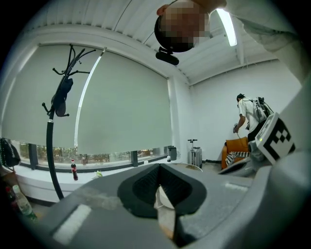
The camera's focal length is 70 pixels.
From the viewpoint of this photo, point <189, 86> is 93.0 inches away.
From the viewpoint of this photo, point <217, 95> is 68.1 inches away.
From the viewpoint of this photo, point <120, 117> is 38.9 inches away.
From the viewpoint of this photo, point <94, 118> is 30.2 inches away.
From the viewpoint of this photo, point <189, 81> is 87.7 inches away.
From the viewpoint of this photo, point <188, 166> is 34.8 inches away.
